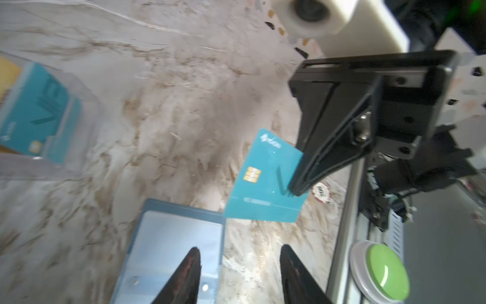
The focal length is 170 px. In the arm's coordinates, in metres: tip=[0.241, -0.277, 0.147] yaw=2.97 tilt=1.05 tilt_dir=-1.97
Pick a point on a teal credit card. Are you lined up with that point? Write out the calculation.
Teal credit card: at (262, 181)
Going straight down, the gripper lands at: (196, 266)
Offset right in the image: about 0.013 m
Offset up in the image: about 0.041 m
Image right, in the arm's axes = (cos(yaw), sin(yaw)) = (cos(2.97), sin(2.97)) = (-0.985, 0.171)
Image up, in the arm's axes = (-sin(yaw), cos(yaw)) = (-0.171, -0.985)
Move = offset right * image right + offset up * image up = 0.013 * (-0.985, 0.171) + 0.041 * (-0.171, -0.985) = (-0.020, -0.038) m
New position = tip + move = (0.241, -0.277) + (-0.020, -0.038) = (0.221, -0.315) m
Distance to move = sqrt((-0.020)^2 + (-0.038)^2) = 0.043 m
Lined up (within 0.02 m)? 0.043 >= 0.02, so no
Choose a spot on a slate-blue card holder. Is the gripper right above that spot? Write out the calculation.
Slate-blue card holder: at (174, 237)
Going straight down, the gripper lands at: (196, 266)
Offset right in the image: about -0.030 m
Offset up in the image: about 0.026 m
Image right, in the arm's axes = (cos(yaw), sin(yaw)) = (cos(2.97), sin(2.97)) = (-0.985, 0.171)
Image up, in the arm's axes = (-sin(yaw), cos(yaw)) = (-0.171, -0.985)
Move = offset right * image right + offset up * image up = -0.030 * (-0.985, 0.171) + 0.026 * (-0.171, -0.985) = (0.025, -0.031) m
New position = tip + move = (0.241, -0.277) + (0.025, -0.031) = (0.266, -0.308) m
Distance to move = sqrt(0.025^2 + (-0.031)^2) = 0.040 m
Lined up (within 0.02 m)? 0.040 >= 0.02, so no
